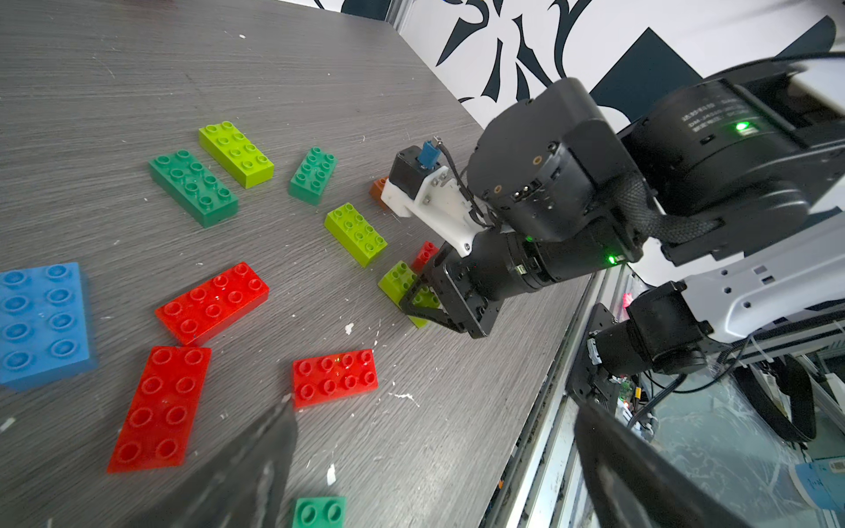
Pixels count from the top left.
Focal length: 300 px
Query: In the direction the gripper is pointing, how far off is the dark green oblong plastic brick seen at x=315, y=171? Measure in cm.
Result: 28
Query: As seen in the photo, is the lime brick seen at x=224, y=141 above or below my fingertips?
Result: above
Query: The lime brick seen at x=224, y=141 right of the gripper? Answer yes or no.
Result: no
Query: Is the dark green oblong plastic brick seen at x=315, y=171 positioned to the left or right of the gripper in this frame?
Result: left
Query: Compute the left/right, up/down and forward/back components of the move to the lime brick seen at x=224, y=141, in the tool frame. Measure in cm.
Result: left 21, up 5, forward 25
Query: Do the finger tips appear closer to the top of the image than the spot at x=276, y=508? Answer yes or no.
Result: yes
